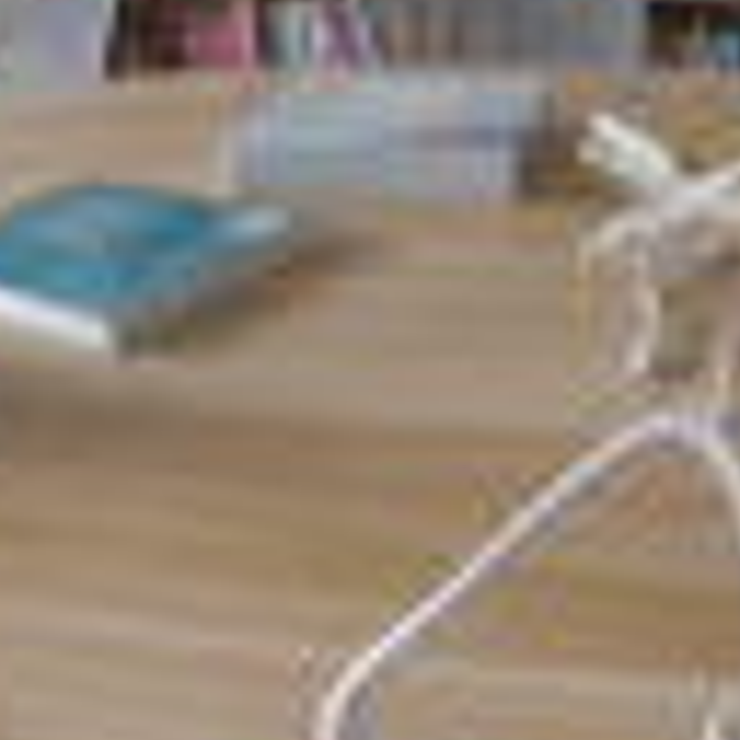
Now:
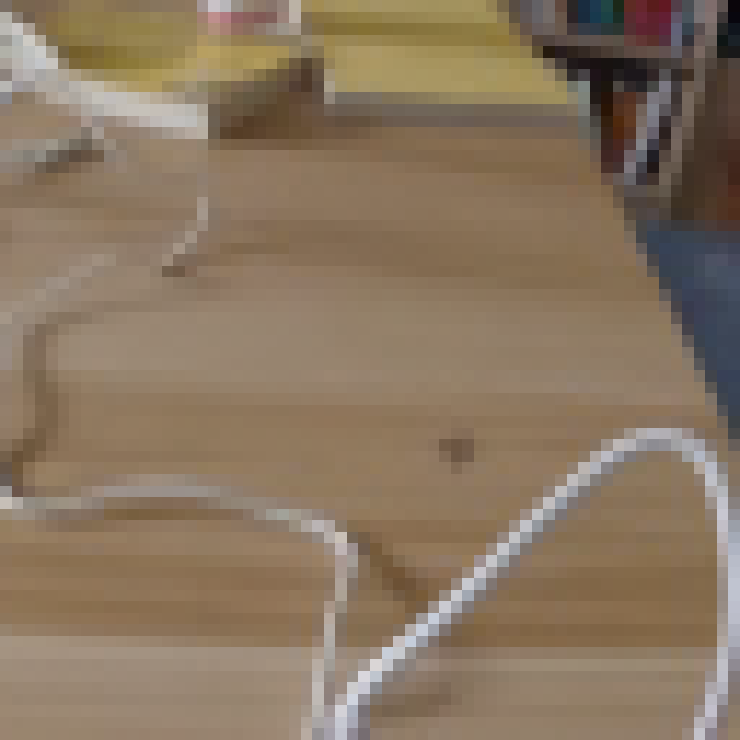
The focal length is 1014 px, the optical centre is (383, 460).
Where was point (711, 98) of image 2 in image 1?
out of view
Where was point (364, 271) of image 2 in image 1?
out of view
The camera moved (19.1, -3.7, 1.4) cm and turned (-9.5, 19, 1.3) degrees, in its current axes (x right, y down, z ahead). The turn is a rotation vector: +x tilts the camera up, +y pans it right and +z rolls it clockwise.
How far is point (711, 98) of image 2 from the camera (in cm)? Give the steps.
Same point in image 1: out of view, so can't triangulate
Depth by eye ≈ 205.4 cm
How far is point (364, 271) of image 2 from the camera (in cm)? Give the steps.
Same point in image 1: out of view, so can't triangulate
Depth by eye ≈ 50.0 cm
